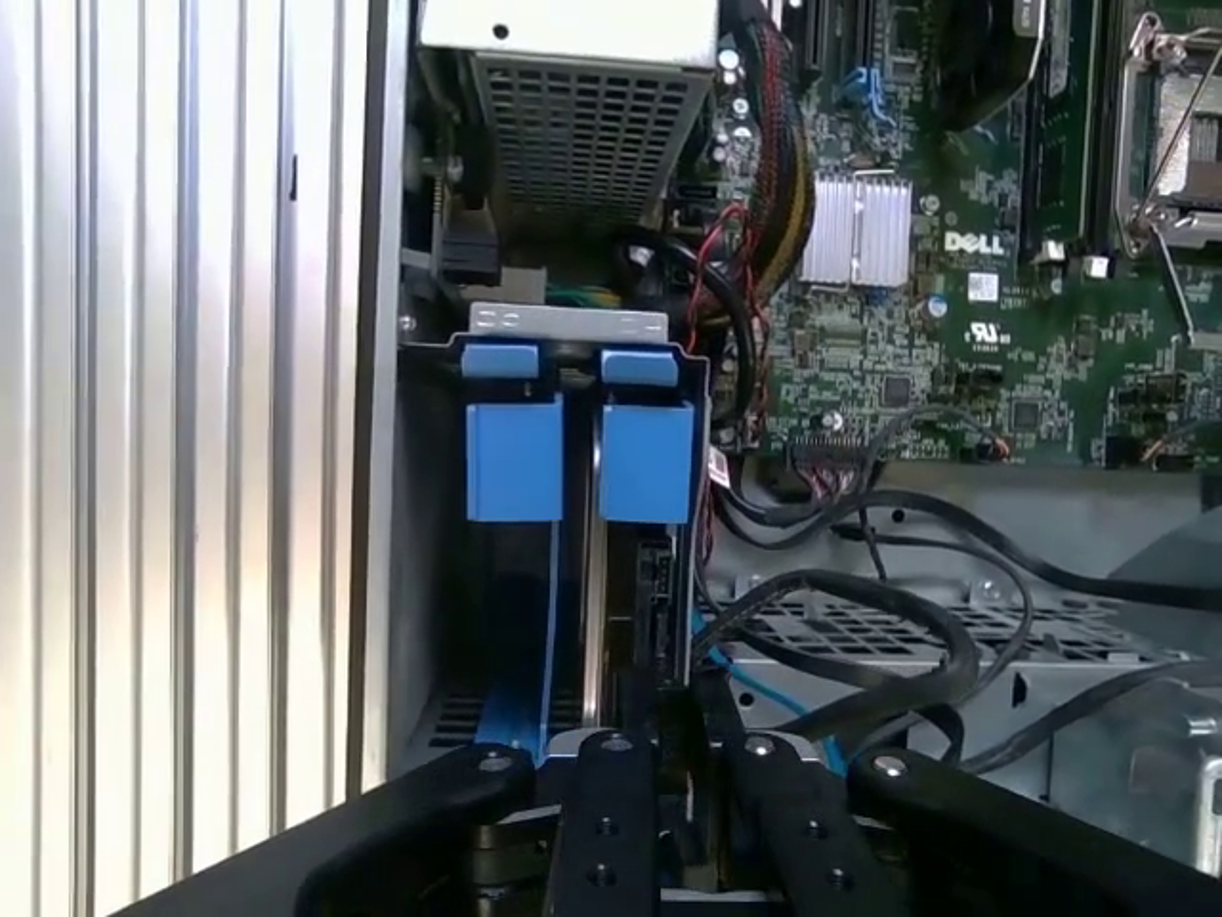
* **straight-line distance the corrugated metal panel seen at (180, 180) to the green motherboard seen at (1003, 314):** 34.3 cm
